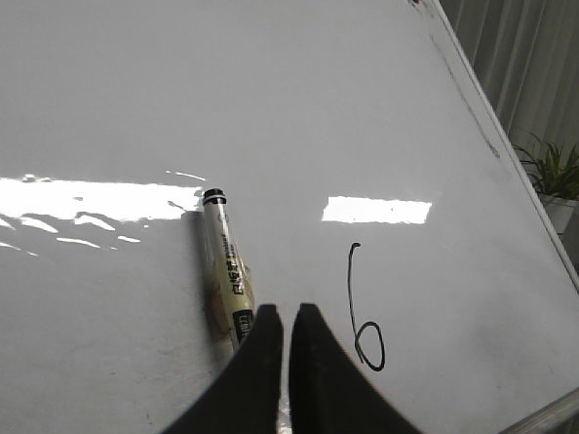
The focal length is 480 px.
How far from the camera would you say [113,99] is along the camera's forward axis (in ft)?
0.990

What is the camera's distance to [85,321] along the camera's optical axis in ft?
0.790

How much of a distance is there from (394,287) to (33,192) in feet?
0.856

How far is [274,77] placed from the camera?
415mm

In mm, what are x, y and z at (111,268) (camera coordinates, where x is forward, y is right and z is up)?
(260, -95, -28)

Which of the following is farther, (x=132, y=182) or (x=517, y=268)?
(x=517, y=268)

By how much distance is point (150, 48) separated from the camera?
1.113 feet

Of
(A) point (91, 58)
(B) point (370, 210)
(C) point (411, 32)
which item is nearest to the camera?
(A) point (91, 58)

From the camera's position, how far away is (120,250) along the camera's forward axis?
0.268m

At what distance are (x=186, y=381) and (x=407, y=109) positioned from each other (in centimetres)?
41.0

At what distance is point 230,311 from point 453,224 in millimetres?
299

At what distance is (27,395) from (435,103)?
1.783 ft

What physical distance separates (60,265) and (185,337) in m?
0.075

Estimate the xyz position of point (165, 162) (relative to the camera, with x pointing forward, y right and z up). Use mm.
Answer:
(307, -80, 35)

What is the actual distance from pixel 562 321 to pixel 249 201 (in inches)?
16.17

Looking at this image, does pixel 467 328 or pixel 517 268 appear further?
pixel 517 268

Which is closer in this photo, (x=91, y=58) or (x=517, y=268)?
(x=91, y=58)

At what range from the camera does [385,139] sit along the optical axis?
1.590 feet

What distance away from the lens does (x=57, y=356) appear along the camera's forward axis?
226 mm

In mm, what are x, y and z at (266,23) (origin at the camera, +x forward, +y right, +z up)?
(453, -22, 183)

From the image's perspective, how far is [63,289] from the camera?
0.241m

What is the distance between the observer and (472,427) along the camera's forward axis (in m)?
0.370

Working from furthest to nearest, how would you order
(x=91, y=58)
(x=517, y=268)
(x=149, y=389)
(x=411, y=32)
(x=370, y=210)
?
1. (x=411, y=32)
2. (x=517, y=268)
3. (x=370, y=210)
4. (x=91, y=58)
5. (x=149, y=389)
